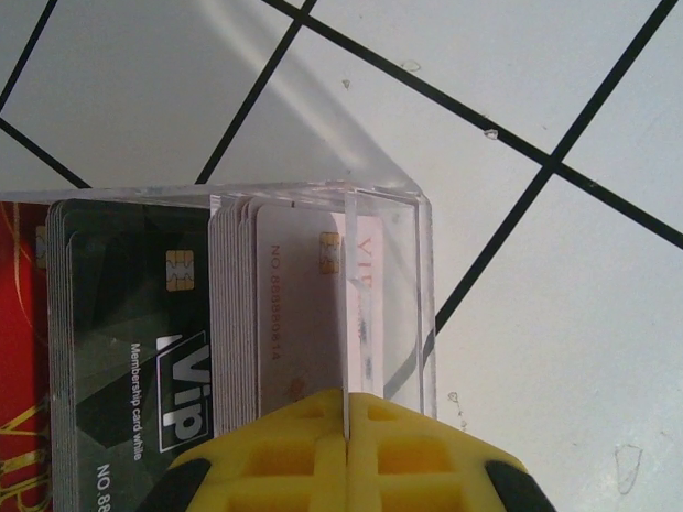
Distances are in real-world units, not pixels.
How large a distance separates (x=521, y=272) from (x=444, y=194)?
1.39 inches

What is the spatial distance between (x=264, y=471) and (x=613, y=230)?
12.3cm

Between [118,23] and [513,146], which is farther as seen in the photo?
[118,23]

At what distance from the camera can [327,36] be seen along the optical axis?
0.153 meters

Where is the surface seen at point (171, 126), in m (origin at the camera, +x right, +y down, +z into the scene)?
(-0.065, -0.050, 0.166)

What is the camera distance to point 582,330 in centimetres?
13.6

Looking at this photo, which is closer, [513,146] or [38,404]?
[38,404]

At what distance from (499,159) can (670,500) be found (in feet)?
0.379

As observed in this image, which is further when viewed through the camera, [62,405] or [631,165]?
[631,165]

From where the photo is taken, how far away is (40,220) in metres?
0.107

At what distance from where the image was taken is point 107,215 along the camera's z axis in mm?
103

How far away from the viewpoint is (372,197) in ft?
0.470

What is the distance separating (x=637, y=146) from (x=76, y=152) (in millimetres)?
203

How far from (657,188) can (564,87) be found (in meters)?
0.042

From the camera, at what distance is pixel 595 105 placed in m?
0.135

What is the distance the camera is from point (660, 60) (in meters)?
0.131

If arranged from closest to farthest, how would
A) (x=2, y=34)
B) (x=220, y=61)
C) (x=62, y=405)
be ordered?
(x=62, y=405) < (x=220, y=61) < (x=2, y=34)

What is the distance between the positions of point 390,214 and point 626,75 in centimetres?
8.3

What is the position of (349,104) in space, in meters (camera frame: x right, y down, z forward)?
(0.003, -0.053, 0.151)

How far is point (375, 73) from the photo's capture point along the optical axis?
0.490 feet

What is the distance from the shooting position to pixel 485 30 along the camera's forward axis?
0.465ft

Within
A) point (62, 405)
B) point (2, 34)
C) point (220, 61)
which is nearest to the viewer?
point (62, 405)

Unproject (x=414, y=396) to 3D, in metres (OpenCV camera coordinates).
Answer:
(0.025, 0.047, 0.147)
